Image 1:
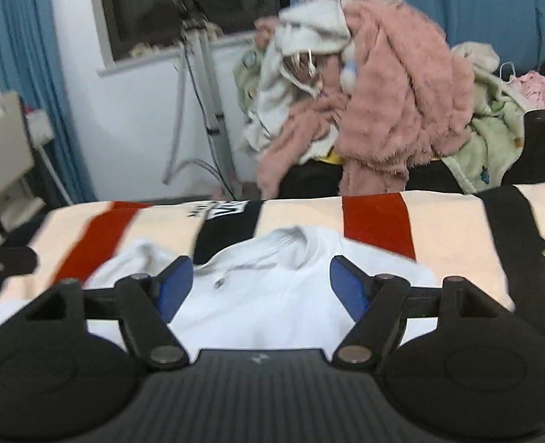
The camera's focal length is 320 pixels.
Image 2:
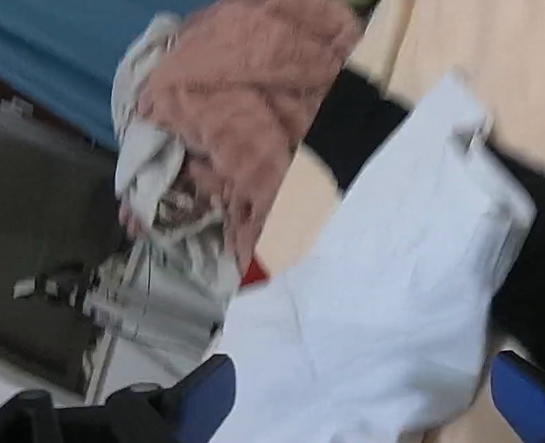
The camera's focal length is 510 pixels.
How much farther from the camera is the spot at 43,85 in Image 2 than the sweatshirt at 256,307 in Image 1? 113 cm
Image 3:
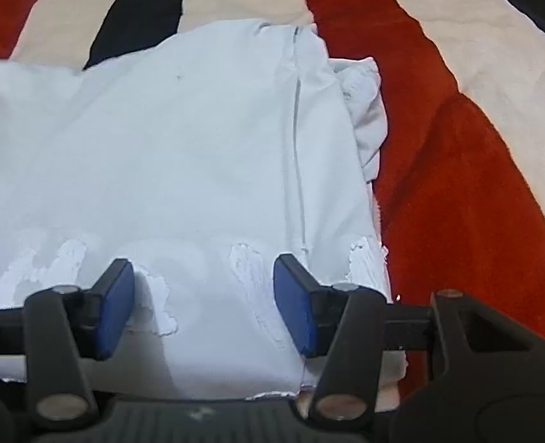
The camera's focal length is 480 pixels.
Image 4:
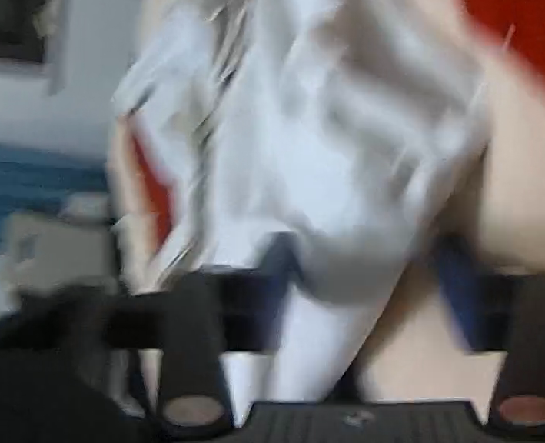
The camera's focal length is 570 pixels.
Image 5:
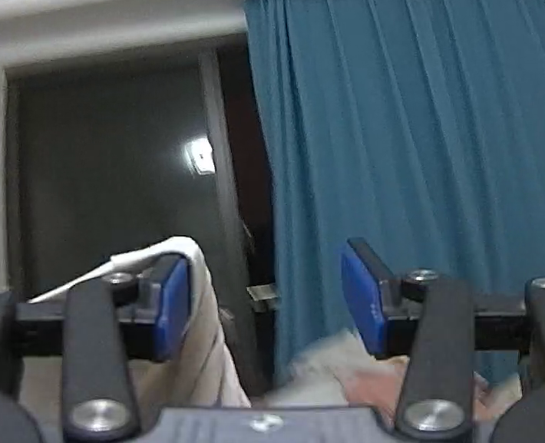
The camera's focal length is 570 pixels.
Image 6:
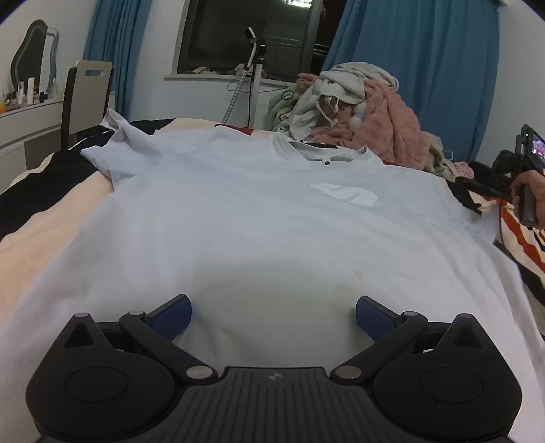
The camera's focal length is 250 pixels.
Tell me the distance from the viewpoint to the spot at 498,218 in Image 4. 13 cm
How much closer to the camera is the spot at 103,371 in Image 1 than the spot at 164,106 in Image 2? 100 cm
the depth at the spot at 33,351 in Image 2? 180 cm
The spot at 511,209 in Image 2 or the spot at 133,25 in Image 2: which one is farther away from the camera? the spot at 133,25 in Image 2
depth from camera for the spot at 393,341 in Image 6 7 cm
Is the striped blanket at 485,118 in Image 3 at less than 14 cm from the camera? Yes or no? no
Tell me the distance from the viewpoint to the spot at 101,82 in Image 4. 189 cm
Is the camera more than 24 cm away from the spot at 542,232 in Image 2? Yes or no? no
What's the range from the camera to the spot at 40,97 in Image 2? 146 cm
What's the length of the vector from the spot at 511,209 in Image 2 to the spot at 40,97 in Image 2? 158 cm
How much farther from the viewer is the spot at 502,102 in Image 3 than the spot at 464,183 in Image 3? 4 cm
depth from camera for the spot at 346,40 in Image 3 33 cm
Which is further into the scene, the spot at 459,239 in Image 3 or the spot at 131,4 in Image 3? the spot at 131,4 in Image 3
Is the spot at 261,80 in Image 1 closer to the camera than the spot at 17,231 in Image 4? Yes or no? yes
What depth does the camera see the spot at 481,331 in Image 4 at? 9 cm
